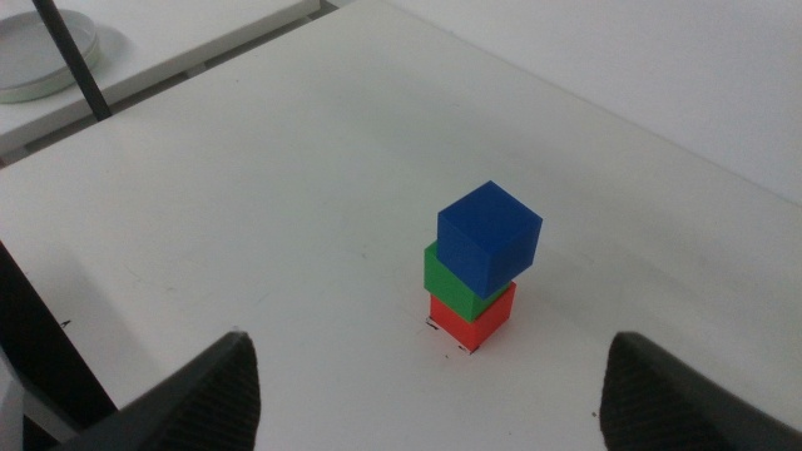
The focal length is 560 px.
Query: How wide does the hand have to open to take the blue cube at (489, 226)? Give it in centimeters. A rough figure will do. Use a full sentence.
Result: Width-wise, the blue cube at (489, 226) comes in at 7cm.
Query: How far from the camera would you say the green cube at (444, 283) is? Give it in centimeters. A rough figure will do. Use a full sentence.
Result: From the viewpoint of this photo, the green cube at (444, 283) is 44cm away.
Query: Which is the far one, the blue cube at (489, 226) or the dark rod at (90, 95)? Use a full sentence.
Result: As for the blue cube at (489, 226) and the dark rod at (90, 95), the farther away is the dark rod.
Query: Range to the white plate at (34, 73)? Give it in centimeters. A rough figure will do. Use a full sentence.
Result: The estimated depth of the white plate at (34, 73) from the camera is 71cm.
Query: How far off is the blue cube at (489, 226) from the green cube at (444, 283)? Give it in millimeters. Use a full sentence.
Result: The actual distance between the green cube at (444, 283) and the blue cube at (489, 226) is close to 76mm.
